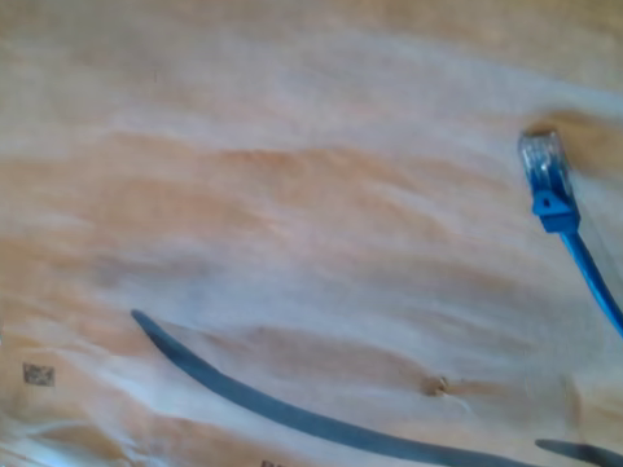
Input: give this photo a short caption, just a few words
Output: blue network cable on crinkled brown paper
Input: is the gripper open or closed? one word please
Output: open
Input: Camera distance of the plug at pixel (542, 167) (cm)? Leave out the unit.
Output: 26.1
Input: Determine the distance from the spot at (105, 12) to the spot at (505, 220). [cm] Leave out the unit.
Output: 16.0
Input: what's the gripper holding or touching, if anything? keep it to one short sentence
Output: it isn't holding anything.
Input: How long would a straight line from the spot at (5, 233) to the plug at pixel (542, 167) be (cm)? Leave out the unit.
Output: 24.9
